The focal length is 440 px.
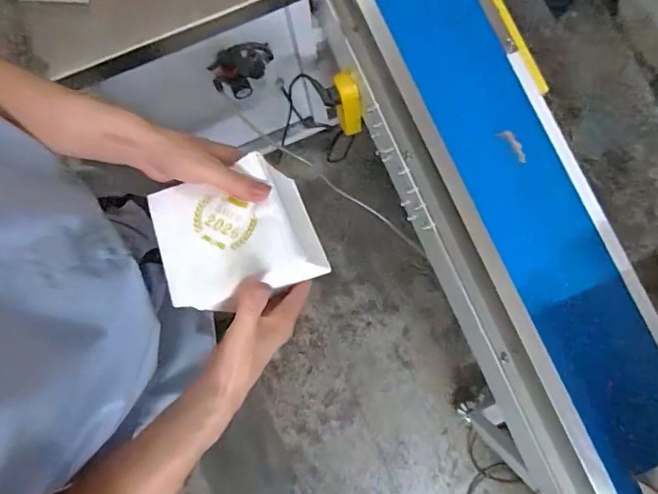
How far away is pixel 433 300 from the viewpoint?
1367 millimetres

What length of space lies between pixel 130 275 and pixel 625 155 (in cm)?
164.6

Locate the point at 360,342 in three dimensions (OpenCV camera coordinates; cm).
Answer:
(10.5, 30.9, 140.8)

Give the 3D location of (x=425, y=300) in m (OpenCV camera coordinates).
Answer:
(0.308, 0.169, 1.373)

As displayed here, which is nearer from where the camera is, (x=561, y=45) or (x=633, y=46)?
(x=633, y=46)

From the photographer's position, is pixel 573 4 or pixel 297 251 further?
pixel 573 4

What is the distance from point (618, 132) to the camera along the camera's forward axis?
1486 millimetres

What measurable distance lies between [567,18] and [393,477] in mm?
1653

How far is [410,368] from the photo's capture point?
1378 mm

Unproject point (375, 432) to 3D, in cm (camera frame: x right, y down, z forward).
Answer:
(14.6, 57.6, 135.6)

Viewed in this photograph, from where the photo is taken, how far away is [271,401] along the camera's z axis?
1.384m

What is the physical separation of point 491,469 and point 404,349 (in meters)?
0.442

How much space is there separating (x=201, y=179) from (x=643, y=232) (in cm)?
165.3

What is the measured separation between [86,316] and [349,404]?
110.4 cm

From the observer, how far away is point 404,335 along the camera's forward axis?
1.389 metres

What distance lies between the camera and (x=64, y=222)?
399mm

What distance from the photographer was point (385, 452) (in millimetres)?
1343

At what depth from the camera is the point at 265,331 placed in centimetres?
40.5

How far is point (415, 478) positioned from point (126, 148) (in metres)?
1.296

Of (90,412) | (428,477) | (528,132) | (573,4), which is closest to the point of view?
(90,412)

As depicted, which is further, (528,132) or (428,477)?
(428,477)

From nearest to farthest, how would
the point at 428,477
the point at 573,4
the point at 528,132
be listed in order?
the point at 528,132 < the point at 428,477 < the point at 573,4

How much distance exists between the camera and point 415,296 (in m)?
1.380
